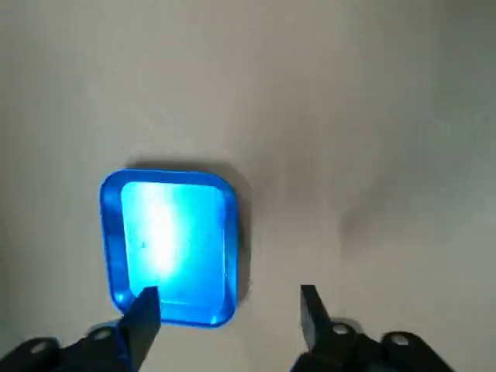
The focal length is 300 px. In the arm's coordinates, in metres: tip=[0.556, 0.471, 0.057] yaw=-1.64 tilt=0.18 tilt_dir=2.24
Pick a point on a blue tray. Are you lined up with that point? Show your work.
Blue tray: at (169, 222)
Going straight down, the gripper lands at: (246, 250)
Offset right in the image ≈ -0.052 m
Offset up in the image ≈ 0.018 m
Image right, in the arm's axes = (cos(yaw), sin(yaw)) = (cos(-1.64), sin(-1.64)) = (-0.069, -0.998)
Image up, in the arm's axes = (-sin(yaw), cos(yaw)) = (0.998, -0.069)
Move = offset right · image right + offset up · image up = -0.052 · (-0.069, -0.998) + 0.018 · (0.998, -0.069) = (0.022, 0.051) m
New position = tip + move = (0.556, 0.471) + (0.022, 0.051) = (0.578, 0.522) m
Length of the move = √(0.022² + 0.051²) = 0.056 m
Lined up (within 0.02 m)? 0.056 ≥ 0.02, so no
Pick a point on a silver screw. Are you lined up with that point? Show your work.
Silver screw: at (339, 328)
Going straight down, the gripper lands at: (246, 250)
Offset right in the image ≈ 0.046 m
Offset up in the image ≈ 0.019 m, after correcting for the viewing angle (in raw pixels, the point is below the landing spot)
Image right, in the arm's axes = (cos(yaw), sin(yaw)) = (cos(-1.64), sin(-1.64)) = (-0.069, -0.998)
Image up, in the arm's axes = (-sin(yaw), cos(yaw)) = (0.998, -0.069)
Move = offset right · image right + offset up · image up = 0.046 · (-0.069, -0.998) + 0.019 · (0.998, -0.069) = (0.016, -0.047) m
New position = tip + move = (0.556, 0.471) + (0.016, -0.047) = (0.572, 0.424) m
Length of the move = √(0.016² + (-0.047)²) = 0.050 m
Lined up (within 0.02 m)? 0.050 ≥ 0.02, so no
